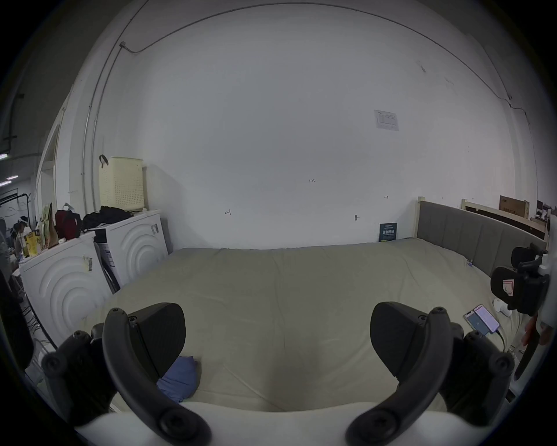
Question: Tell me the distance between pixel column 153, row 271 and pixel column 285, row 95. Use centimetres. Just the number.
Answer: 156.8

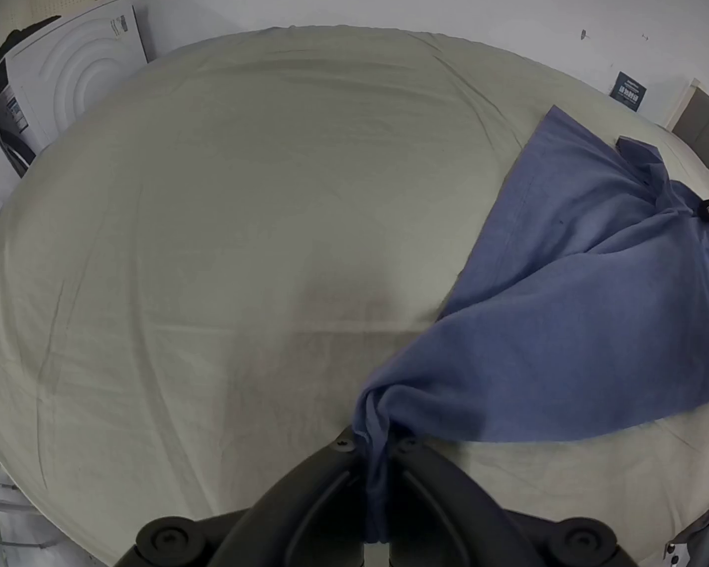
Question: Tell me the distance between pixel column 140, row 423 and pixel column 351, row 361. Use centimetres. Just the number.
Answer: 12.1

